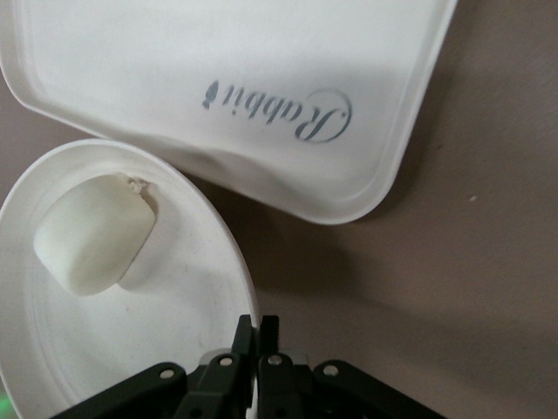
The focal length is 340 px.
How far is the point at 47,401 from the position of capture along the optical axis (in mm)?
216

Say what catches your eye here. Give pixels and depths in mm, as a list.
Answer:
- plate [188,327]: 196 mm
- bun [94,242]: 182 mm

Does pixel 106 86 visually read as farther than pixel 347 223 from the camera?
Yes

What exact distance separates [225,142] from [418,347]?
0.506 ft

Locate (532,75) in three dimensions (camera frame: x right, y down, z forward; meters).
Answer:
(0.096, -0.051, 0.127)

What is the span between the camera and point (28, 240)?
220 mm

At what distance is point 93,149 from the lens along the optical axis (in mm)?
188

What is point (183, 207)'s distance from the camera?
0.615 feet

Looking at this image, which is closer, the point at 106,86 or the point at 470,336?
the point at 470,336

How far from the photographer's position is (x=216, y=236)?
0.176 metres

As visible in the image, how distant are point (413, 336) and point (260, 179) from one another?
0.385 ft

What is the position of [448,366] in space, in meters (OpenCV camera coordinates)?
(0.086, 0.079, 0.171)

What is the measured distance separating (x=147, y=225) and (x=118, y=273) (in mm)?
35

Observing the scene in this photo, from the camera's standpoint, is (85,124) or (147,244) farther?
(85,124)

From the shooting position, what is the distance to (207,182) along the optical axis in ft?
0.696

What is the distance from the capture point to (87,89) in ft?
0.785

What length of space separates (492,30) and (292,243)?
0.438 feet

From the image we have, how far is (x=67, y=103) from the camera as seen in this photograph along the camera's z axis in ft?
0.832
